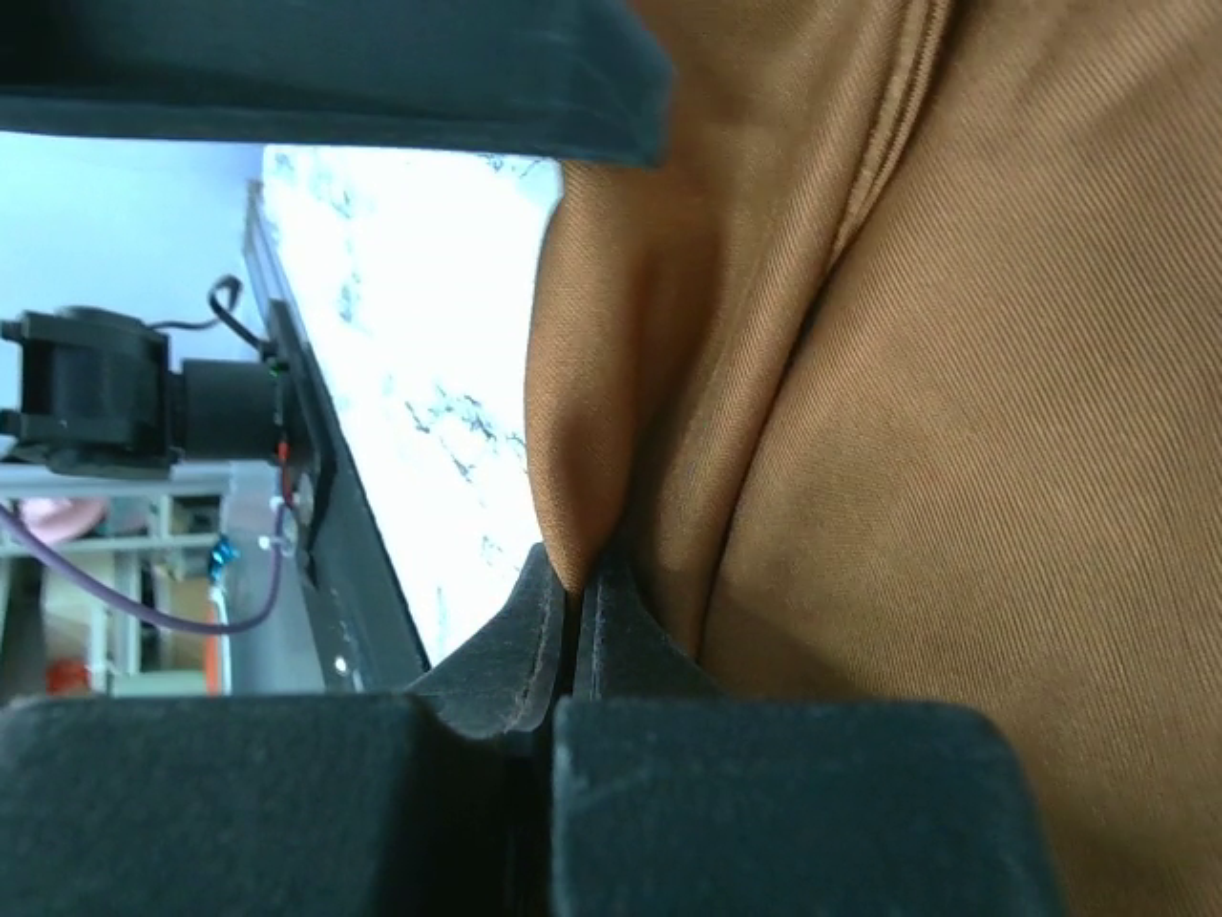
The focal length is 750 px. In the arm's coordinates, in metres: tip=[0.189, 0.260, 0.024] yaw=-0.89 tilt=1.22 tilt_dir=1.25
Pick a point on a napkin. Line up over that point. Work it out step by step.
Napkin: pixel (955, 383)
Where the gripper would land: (654, 556)
Offset right in the image ~ 0.072 m
Offset up in the image ~ 0.027 m
Image right, in the arm's axes = (cos(yaw), sin(yaw)) = (cos(-0.89), sin(-0.89)) = (0.629, -0.777)
Image up, in the arm's axes = (-sin(yaw), cos(yaw)) = (0.777, 0.629)
Move = offset right * image right + offset up * image up = 0.072 * (0.629, -0.777) + 0.027 * (0.777, 0.629) = (0.066, -0.039) m
Target = tip + move = (0.189, 0.260) + (0.066, -0.039) = (0.255, 0.221) m
Distance to move = sqrt(0.066**2 + (-0.039)**2) = 0.077 m
Lined up before the move (within 0.02 m)? 0.077 >= 0.02, so no
